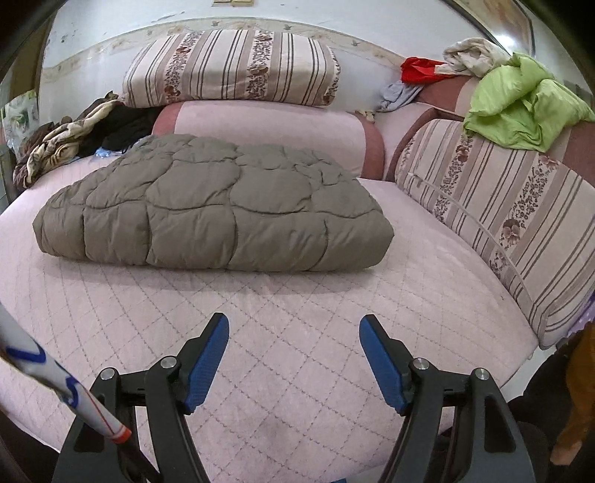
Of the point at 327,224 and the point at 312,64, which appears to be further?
the point at 312,64

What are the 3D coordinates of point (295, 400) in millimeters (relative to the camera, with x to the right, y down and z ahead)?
(1, 121, 165)

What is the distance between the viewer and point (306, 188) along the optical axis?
29.1cm

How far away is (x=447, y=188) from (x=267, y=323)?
627mm

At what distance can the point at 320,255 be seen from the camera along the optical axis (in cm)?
25.8

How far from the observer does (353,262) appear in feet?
0.922

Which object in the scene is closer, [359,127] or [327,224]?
[327,224]

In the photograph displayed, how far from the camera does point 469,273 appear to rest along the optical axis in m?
0.364

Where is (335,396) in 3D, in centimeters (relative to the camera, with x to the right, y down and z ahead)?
(3.7, 12.4, 17.3)

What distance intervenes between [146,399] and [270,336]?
169 mm

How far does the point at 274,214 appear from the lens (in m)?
0.241

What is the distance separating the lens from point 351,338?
226mm

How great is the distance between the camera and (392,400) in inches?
2.63

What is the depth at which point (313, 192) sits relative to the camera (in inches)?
11.52

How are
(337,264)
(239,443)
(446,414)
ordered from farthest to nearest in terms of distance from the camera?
(337,264), (446,414), (239,443)

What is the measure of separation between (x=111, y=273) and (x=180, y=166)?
0.169 metres

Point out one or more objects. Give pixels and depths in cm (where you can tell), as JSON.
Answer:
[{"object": "bulky grey-brown quilted padded garment", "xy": [208, 208], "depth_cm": 22.4}, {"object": "lime-green crumpled cloth", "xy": [521, 104]}]

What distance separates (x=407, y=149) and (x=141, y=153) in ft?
2.644
